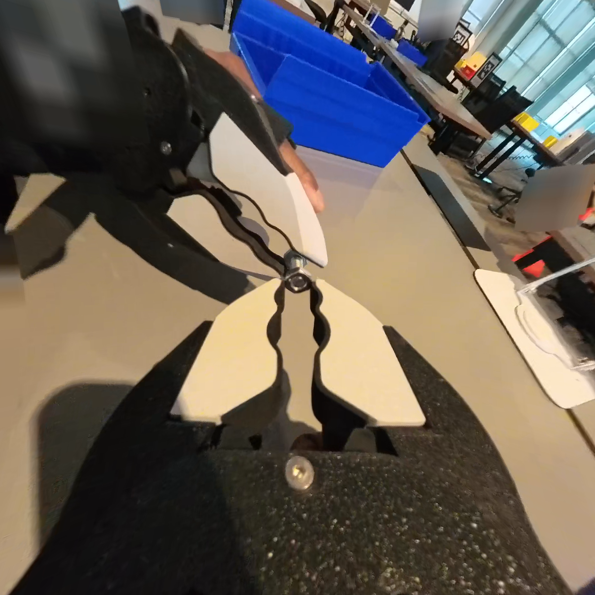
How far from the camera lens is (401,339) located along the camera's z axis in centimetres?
8.6

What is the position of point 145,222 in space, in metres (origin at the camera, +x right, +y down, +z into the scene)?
(-0.132, -0.065, 0.216)

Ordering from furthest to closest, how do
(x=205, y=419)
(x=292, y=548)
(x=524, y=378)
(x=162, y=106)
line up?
(x=524, y=378)
(x=162, y=106)
(x=205, y=419)
(x=292, y=548)

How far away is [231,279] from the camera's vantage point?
223 millimetres

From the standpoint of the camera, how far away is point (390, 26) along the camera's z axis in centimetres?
274.3

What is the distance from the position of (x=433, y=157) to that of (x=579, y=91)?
706.2cm

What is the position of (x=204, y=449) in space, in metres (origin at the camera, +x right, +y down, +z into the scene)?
(-0.022, 0.036, 0.059)

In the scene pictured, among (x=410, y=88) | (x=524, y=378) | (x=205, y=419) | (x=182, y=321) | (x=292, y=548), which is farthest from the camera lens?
(x=410, y=88)

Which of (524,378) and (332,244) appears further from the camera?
(524,378)

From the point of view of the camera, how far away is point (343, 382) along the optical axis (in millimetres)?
71

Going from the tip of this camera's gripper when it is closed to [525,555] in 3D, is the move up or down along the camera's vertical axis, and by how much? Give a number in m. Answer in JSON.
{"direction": "down", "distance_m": 0.054}

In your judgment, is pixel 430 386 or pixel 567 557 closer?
pixel 430 386

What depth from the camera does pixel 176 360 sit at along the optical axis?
0.251 feet

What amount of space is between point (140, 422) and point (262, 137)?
0.407ft

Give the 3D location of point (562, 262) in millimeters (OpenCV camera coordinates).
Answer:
(1422, -190, 1339)

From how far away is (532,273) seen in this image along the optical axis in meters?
2.731

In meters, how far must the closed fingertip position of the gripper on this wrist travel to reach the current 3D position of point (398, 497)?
0.110

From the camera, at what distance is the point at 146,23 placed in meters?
0.109

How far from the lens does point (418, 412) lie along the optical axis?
0.208 ft

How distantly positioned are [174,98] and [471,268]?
1.597ft

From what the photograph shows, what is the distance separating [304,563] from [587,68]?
8000 millimetres

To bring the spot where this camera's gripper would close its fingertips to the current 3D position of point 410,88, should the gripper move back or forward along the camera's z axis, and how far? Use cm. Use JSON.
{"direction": "forward", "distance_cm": 218.7}

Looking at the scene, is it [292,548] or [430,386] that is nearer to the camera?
[292,548]

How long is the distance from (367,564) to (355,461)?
1.4cm

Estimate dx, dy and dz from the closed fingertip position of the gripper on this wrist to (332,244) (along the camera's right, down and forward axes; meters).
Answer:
(0.044, -0.054, 0.166)

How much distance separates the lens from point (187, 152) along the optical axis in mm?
134

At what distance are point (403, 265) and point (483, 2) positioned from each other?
8.094 metres
